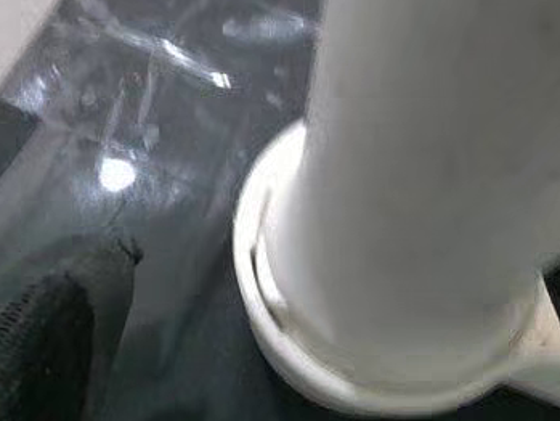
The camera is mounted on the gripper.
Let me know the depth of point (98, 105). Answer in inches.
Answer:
6.6
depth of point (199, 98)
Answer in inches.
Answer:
6.7
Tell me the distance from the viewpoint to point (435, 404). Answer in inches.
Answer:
4.4
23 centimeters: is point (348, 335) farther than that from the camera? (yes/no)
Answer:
no
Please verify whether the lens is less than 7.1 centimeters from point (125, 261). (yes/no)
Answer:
no
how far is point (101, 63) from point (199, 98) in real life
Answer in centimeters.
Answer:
2.9
